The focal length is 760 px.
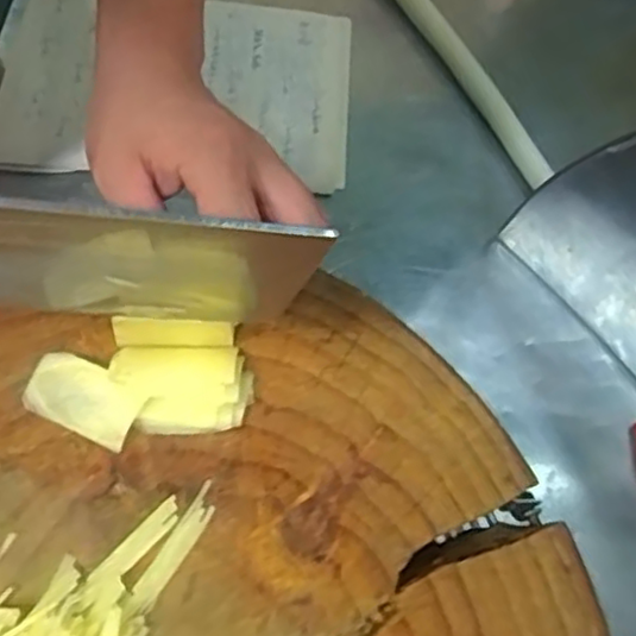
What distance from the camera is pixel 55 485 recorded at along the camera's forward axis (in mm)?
323

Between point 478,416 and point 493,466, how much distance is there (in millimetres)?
22

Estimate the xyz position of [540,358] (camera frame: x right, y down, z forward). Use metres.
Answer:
(0.143, 0.024, 0.516)

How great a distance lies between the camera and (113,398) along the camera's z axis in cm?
32.9

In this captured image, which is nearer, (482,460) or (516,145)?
(482,460)

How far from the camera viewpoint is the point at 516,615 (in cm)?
32.7

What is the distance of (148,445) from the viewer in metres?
0.33

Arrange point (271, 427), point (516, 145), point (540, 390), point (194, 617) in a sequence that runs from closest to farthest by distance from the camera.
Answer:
point (194, 617) < point (271, 427) < point (540, 390) < point (516, 145)

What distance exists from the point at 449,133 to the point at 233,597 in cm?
39.3

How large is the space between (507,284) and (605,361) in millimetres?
78

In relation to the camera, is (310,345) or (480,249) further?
(480,249)

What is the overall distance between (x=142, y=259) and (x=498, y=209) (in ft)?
1.14

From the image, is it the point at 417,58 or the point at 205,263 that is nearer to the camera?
the point at 205,263

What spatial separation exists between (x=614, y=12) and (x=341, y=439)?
54.9cm

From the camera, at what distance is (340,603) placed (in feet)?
1.05

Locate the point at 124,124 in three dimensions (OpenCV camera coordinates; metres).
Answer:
(-0.085, -0.085, 0.319)

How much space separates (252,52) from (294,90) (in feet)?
0.16

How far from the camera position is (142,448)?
1.091ft

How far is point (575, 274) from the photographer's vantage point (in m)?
0.51

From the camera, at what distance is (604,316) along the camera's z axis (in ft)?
1.66

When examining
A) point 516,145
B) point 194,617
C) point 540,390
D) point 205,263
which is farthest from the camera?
point 516,145

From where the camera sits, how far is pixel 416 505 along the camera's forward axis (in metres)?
0.34

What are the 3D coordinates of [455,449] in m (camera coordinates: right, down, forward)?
(0.060, 0.056, 0.350)
